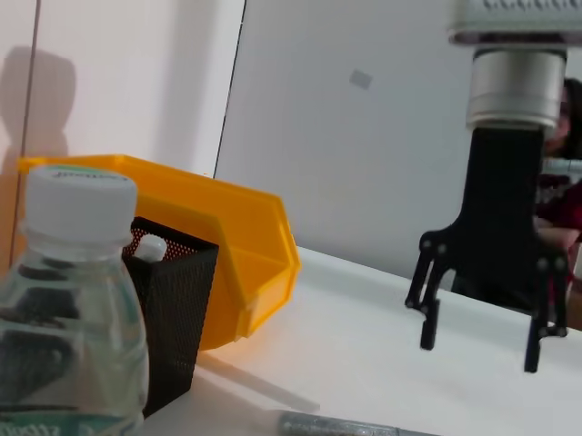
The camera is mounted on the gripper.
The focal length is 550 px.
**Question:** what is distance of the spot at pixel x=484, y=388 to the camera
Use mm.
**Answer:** Estimated at 503 millimetres.

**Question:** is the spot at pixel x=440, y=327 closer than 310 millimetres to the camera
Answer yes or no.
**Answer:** no

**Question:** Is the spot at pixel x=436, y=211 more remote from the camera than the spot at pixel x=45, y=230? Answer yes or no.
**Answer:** yes

